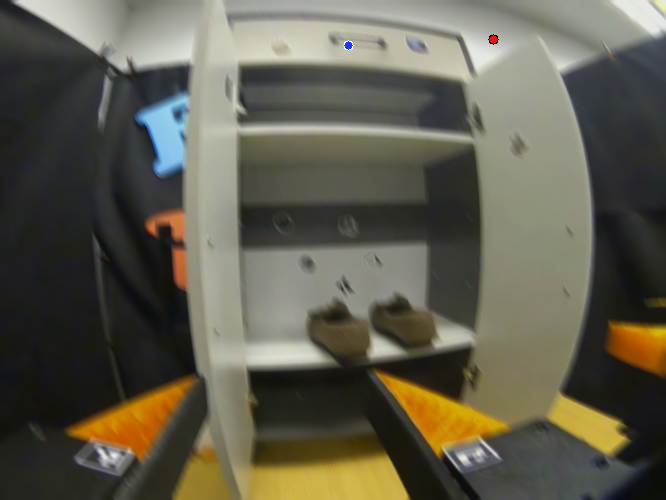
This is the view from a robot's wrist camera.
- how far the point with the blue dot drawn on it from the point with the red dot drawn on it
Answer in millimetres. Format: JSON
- {"estimate_mm": 1936}
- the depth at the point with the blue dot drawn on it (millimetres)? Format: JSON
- {"estimate_mm": 523}
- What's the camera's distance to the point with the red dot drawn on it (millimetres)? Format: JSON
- {"estimate_mm": 1561}
